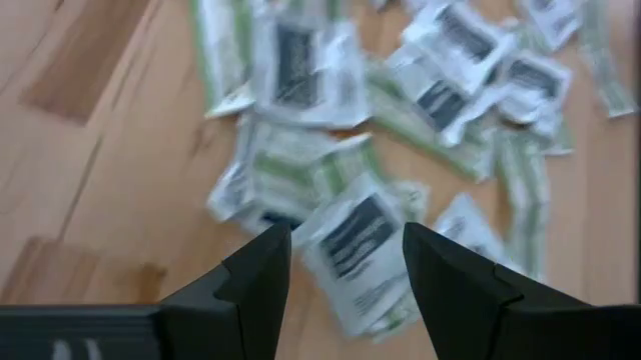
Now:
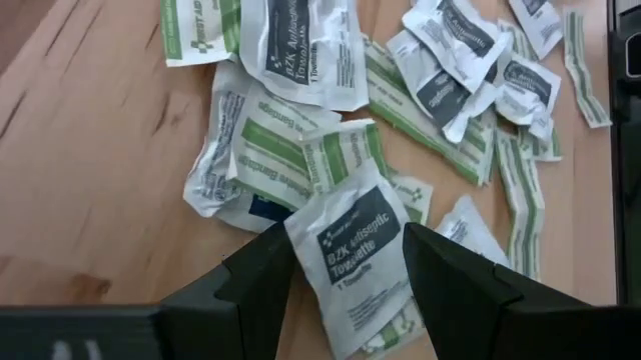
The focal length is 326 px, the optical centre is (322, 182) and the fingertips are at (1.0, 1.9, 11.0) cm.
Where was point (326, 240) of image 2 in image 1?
[329, 244]
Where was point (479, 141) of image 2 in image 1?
[479, 141]
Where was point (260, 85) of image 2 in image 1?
[272, 117]
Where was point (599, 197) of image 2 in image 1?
[617, 186]
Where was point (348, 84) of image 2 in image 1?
[348, 103]
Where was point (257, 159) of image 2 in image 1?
[269, 180]
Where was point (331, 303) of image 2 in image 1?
[337, 294]
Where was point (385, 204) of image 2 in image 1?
[381, 209]
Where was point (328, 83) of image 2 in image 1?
[329, 105]
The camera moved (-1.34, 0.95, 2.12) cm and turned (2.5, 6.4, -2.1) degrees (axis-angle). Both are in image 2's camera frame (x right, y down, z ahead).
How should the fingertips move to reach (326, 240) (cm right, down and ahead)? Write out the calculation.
In image 1: (329, 244)
Lens distortion: small
Corrected for the turn = (329, 244) rotated by (-2.5, -6.4, 2.1) degrees = (290, 259)
Shift in x = 290 - 326 = -36 px
Pixels from centre = 290 - 322 = -32 px
Depth = (focal length * move right - pixels from centre * move ahead) / shift = (326 * (-1.34) - (-32) * 2.12) / (-36) = (-436.84 - (-67.84)) / (-36) = -369 / (-36) = 10.2 cm
Right of the camera = (x - centre x) * depth / focal length = (326 - 322) * 10.2 / 326 = 0.1 cm
Down from the camera = (y - centre y) * depth / focal length = (240 - 182) * 10.2 / 326 = 1.8 cm
From the fingertips = (right, down, depth) - fingertips = (0.1, 1.8, 10.2) - (1.0, 1.9, 11.0) = (-0.9, -0.1, -0.8) cm
Between the fingers? yes
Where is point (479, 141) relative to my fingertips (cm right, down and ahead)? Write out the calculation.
In image 1: (479, 141)
Lens distortion: small
Corrected for the turn = (479, 141) rotated by (-2.5, -6.4, 2.1) degrees = (437, 162)
Shift in x = 437 - 479 = -42 px
Pixels from centre = 437 - 322 = 115 px
Depth = (focal length * move right - pixels from centre * move ahead) / shift = (326 * (-1.34) - 115 * 2.12) / (-42) = (-436.84 - 243.8) / (-42) = -680.64 / (-42) = 16.2 cm
Right of the camera = (x - centre x) * depth / focal length = (479 - 322) * 16.2 / 326 = 7.8 cm
Down from the camera = (y - centre y) * depth / focal length = (141 - 182) * 16.2 / 326 = -2.0 cm
From the fingertips = (right, down, depth) - fingertips = (7.8, -2.0, 16.2) - (1.0, 1.9, 11.0) = (6.8, -3.9, 5.2) cm
Between the fingers? no
